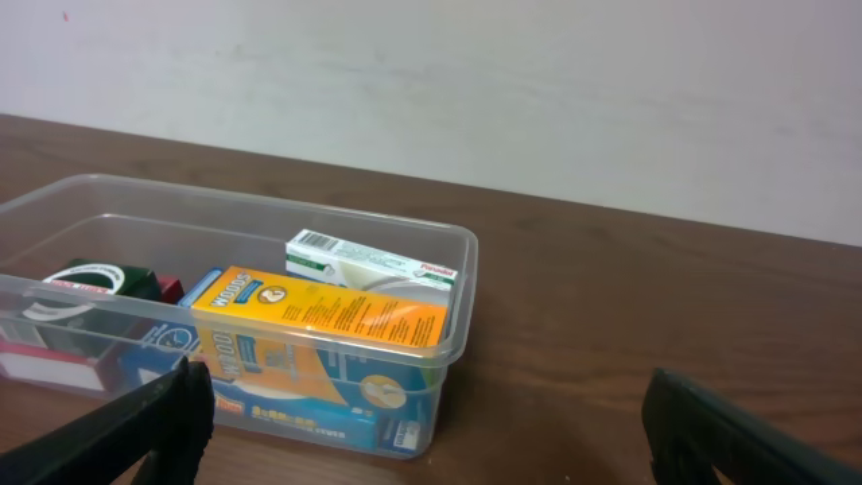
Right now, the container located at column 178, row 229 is 0.32 meters from the gripper tips.
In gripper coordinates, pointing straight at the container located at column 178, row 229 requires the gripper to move down.
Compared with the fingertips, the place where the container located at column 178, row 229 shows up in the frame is higher.
